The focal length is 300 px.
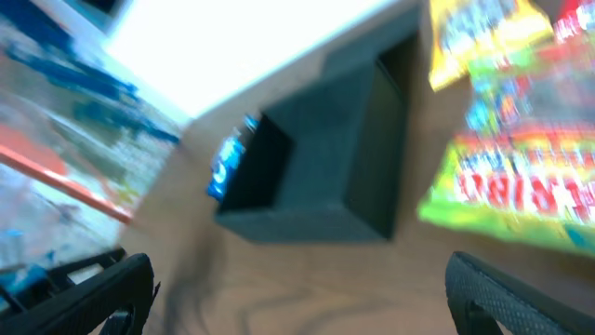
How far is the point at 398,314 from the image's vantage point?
0.23 meters

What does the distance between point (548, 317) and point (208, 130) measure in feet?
2.86

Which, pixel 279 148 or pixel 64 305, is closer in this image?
pixel 64 305

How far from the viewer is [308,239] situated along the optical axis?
0.33 meters

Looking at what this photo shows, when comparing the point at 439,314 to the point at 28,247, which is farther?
the point at 28,247

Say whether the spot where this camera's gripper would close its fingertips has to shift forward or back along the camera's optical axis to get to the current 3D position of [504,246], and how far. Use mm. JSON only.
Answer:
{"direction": "forward", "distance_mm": 118}

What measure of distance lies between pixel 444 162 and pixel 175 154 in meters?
0.87

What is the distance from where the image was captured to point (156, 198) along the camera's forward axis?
0.84 metres

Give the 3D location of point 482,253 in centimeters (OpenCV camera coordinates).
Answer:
(13.8, 6.4, 21.9)

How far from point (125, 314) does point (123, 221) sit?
99.9 centimetres

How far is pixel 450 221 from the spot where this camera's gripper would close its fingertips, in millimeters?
194

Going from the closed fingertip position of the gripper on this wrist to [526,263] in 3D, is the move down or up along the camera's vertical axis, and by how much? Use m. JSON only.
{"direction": "down", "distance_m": 0.030}

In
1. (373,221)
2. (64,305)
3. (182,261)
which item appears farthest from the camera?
(182,261)

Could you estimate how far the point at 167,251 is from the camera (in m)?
0.59

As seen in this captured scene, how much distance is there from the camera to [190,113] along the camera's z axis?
1.09 m

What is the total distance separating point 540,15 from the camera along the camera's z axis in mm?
275

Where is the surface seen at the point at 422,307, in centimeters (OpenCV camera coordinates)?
(9.6, 10.7, 22.6)

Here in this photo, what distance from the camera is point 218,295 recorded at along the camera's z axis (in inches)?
15.82

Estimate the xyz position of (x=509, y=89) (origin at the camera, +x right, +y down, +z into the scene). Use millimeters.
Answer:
(187, -66, 259)

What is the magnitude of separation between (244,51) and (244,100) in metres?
0.13

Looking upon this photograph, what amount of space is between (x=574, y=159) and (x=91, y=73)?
3.639 feet

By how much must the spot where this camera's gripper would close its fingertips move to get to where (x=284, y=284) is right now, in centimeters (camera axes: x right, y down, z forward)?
(-1.2, 9.7, 24.1)

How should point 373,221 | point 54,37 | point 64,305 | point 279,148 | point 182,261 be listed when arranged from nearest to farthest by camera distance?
point 64,305
point 373,221
point 279,148
point 182,261
point 54,37

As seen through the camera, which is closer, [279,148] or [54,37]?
[279,148]

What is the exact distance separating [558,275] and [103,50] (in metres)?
1.14

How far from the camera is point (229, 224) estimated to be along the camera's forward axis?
36.9 cm

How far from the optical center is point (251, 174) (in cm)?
41.4
